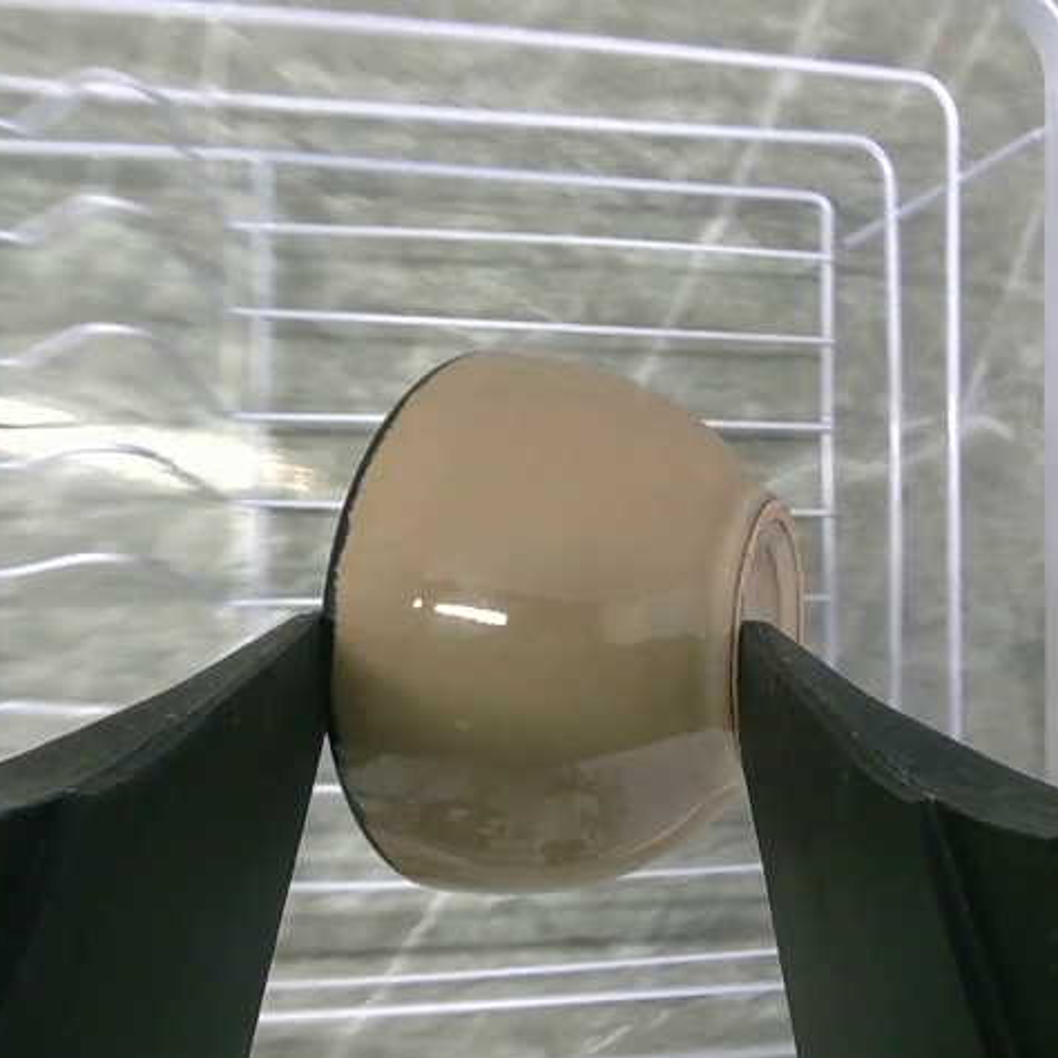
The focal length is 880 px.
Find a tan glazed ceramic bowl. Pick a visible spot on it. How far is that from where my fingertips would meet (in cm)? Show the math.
Where the fingertips would meet: at (530, 640), depth ≈ 14.9 cm
Tan glazed ceramic bowl: at (545, 559), depth ≈ 13.6 cm
Ahead = object depth - fingertip depth = 13.6 - 14.9 = -1.3 cm
Right of the fingertips ≈ 0.3 cm
Down from the fingertips ≈ -1.4 cm
Straight-line distance = sqrt(ahead^2 + right^2 + down^2) = sqrt((-1.3)^2 + 0.3^2 + (-1.4)^2) = 1.9 cm
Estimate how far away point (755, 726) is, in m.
0.132
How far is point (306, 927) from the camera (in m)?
0.300
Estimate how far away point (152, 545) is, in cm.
29.5
